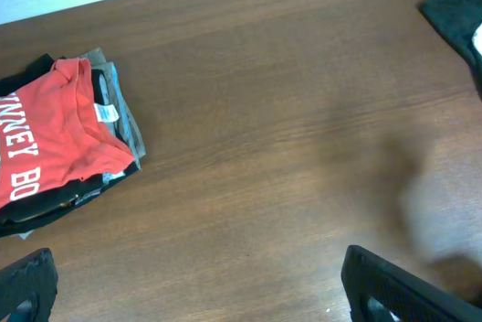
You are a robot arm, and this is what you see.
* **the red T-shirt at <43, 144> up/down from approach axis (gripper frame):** 4.5 inches down
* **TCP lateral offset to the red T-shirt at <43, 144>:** 9.9 inches to the left
